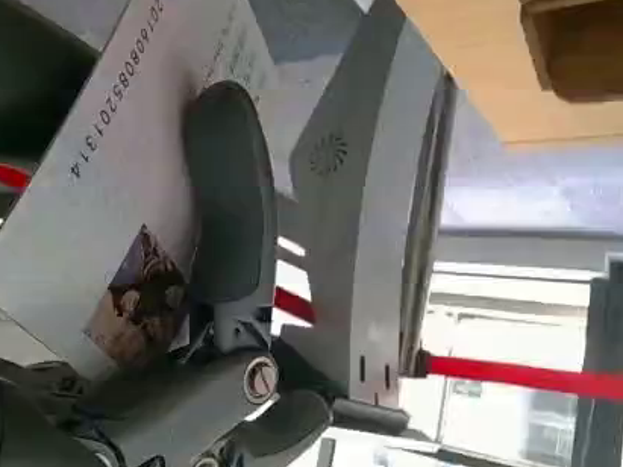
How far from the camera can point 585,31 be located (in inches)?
8.84

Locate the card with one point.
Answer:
(137, 161)

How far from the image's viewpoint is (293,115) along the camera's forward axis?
2.434m

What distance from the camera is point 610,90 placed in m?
0.216

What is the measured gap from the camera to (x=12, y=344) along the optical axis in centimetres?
391.3

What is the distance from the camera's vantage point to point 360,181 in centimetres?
130.8
